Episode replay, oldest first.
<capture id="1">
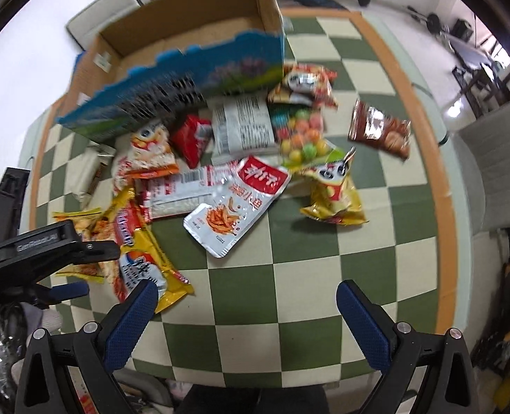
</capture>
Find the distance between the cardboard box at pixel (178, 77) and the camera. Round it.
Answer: 0.21 meters
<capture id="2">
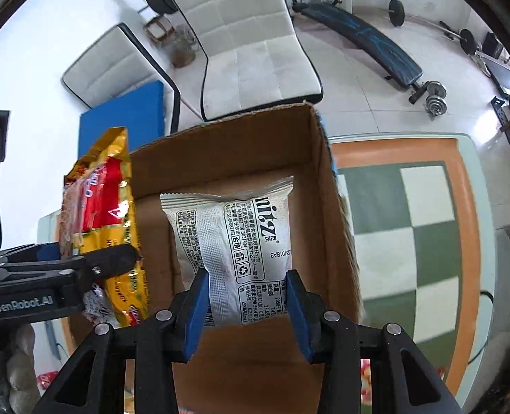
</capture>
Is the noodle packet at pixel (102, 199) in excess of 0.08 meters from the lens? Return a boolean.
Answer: True
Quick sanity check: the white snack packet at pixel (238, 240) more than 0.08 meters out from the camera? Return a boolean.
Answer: True
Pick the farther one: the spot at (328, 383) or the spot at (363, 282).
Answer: The spot at (363, 282)
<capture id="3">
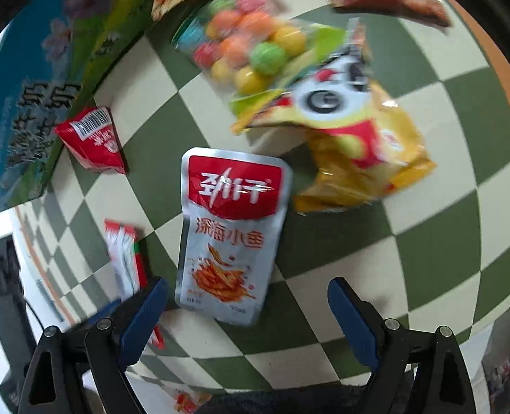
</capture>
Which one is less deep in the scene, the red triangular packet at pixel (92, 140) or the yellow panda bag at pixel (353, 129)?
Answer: The yellow panda bag
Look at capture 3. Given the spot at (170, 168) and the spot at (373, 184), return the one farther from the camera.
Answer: The spot at (170, 168)
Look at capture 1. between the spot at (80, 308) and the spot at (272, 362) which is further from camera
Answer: The spot at (80, 308)
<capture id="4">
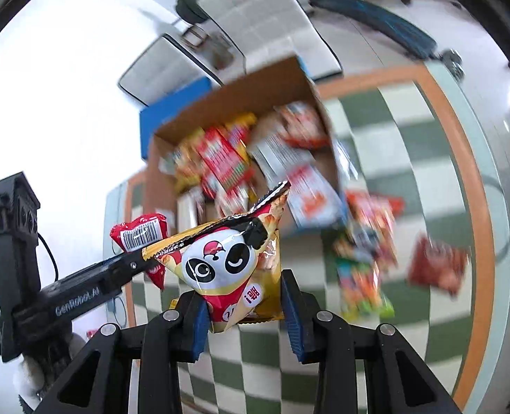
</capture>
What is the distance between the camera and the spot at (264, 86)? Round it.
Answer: 0.31 meters
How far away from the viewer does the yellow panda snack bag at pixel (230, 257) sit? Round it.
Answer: 0.09 meters
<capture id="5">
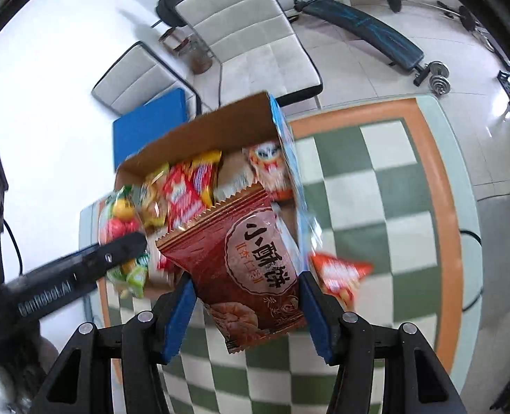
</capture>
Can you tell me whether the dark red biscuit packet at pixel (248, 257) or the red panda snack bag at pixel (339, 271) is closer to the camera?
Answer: The dark red biscuit packet
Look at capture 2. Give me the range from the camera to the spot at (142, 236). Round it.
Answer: 0.27 meters
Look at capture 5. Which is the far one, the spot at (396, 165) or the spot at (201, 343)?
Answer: The spot at (201, 343)
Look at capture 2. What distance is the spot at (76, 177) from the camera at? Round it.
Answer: 0.14 meters
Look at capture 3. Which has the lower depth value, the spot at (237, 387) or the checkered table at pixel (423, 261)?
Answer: The checkered table at pixel (423, 261)
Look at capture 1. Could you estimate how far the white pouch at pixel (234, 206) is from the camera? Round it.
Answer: 0.23 meters
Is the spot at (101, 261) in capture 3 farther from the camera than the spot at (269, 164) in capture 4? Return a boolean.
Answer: False
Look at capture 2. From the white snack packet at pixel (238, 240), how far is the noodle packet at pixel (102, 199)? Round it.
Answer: 0.10 meters
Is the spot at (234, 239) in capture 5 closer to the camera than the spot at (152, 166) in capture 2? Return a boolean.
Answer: True
